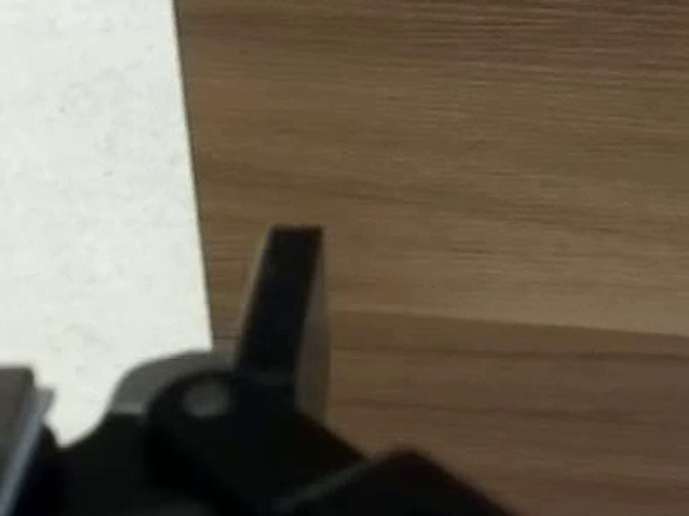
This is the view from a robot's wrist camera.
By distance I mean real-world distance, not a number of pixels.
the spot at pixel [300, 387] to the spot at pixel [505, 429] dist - 53.9 cm
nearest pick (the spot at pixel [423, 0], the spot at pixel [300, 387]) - The spot at pixel [300, 387]
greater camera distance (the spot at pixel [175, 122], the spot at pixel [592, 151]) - The spot at pixel [175, 122]
